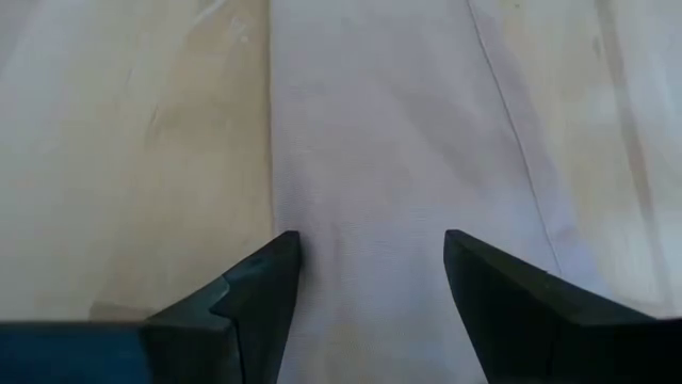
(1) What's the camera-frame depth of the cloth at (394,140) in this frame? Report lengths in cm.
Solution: 13.2 cm
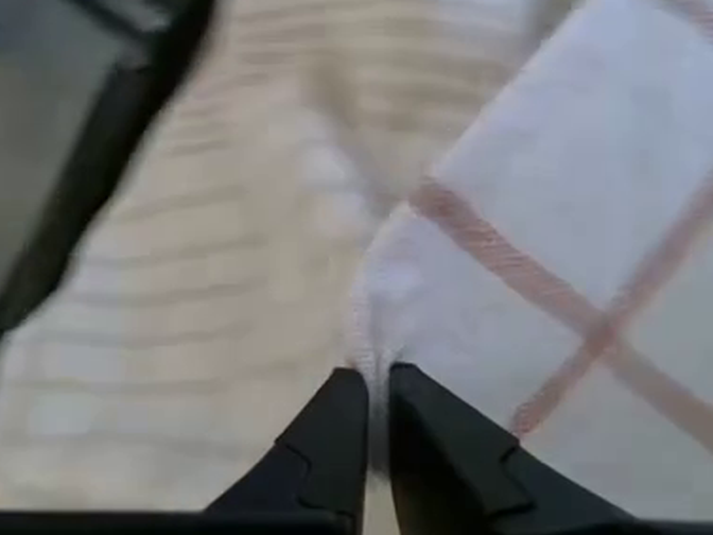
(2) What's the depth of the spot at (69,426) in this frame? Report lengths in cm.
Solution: 23.7 cm
